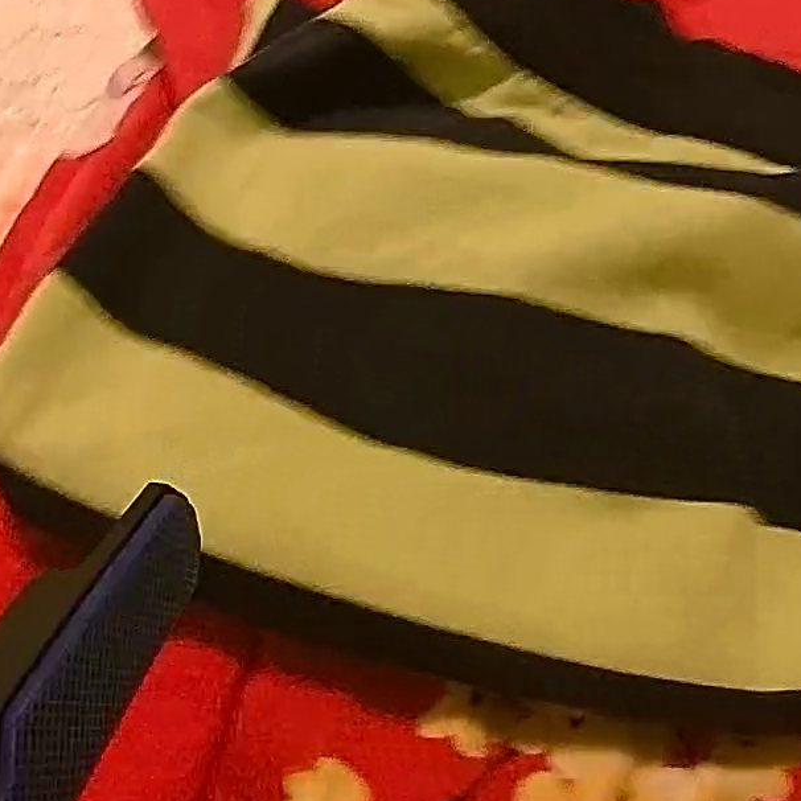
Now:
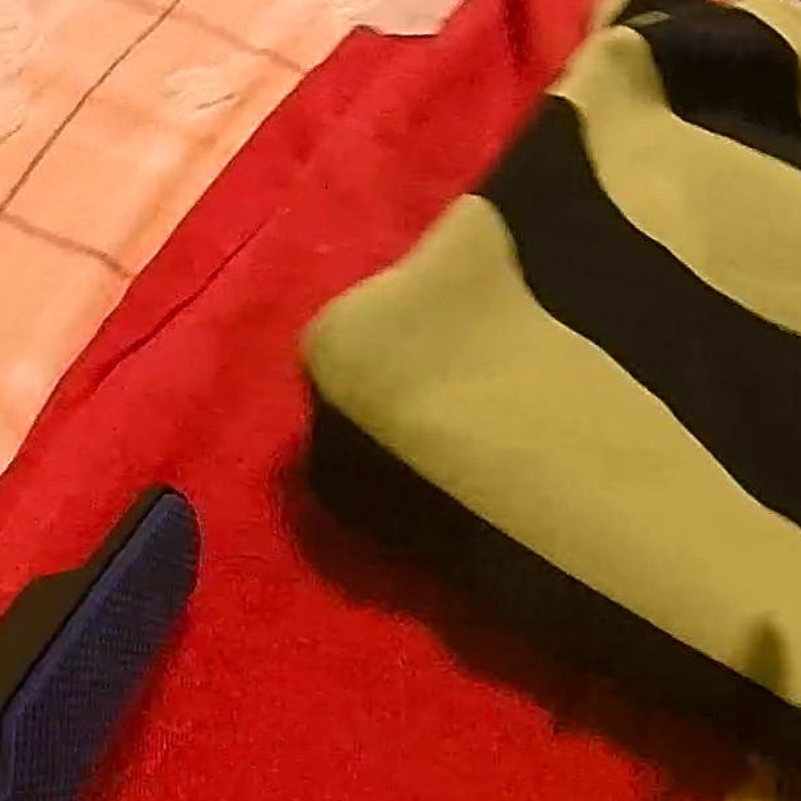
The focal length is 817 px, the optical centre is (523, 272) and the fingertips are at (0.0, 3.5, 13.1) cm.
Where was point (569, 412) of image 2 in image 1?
[166, 413]
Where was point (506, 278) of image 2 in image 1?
[90, 326]
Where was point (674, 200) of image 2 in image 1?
[282, 209]
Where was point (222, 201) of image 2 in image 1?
out of view
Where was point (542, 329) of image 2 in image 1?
[127, 355]
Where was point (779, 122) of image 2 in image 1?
[398, 98]
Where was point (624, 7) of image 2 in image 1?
[248, 55]
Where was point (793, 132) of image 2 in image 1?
[414, 102]
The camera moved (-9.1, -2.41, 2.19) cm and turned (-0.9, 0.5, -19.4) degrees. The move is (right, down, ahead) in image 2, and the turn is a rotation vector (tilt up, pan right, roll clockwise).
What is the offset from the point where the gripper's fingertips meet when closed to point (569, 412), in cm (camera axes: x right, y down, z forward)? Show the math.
Match in image 1: (166, 413)
Lens distortion: too large to triangulate
Estimated depth ≈ 13.4 cm
Right of the camera = (x - centre x) × depth / focal length = (569 - 523) × 13.4 / 817 = 0.8 cm
Down from the camera = (y - centre y) × depth / focal length = (412 - 272) × 13.4 / 817 = 2.3 cm
From the fingertips = (right, down, depth) - fingertips = (0.8, 2.3, 13.4) - (0.0, 3.5, 13.1) = (0.8, -1.2, 0.3) cm
Between the fingers? maybe
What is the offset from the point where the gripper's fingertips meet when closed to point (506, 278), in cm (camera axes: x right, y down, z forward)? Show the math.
Match in image 1: (90, 326)
Lens distortion: too large to triangulate
Estimated depth ≈ 13.8 cm
Right of the camera = (x - centre x) × depth / focal length = (506 - 523) × 13.8 / 817 = -0.3 cm
Down from the camera = (y - centre y) × depth / focal length = (278 - 272) × 13.8 / 817 = 0.1 cm
From the fingertips = (right, down, depth) - fingertips = (-0.3, 0.1, 13.8) - (0.0, 3.5, 13.1) = (-0.3, -3.4, 0.7) cm
Between the fingers? no
